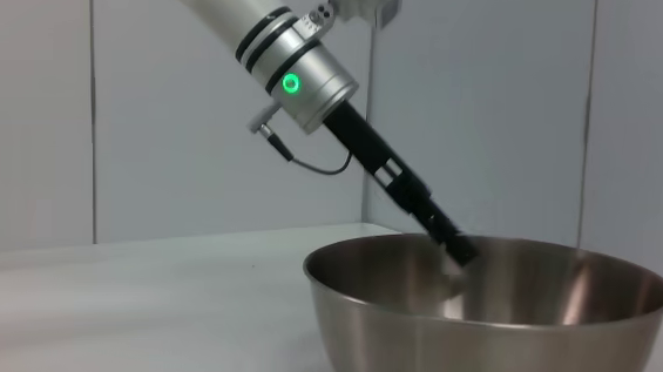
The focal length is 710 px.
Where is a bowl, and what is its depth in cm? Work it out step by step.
Position in the image: (487, 370)
Edge pixels: (322, 334), (649, 355)
Size in the image = √((649 - 322)² + (355 - 334)²) = 328 px
Physical size ≈ 17.8 cm
Distance = focal length · physical size / size in the image = 710 · 17.8 / 328 = 38.5 cm
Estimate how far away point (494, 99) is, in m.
0.822
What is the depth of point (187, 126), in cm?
91.0
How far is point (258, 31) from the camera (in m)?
0.525
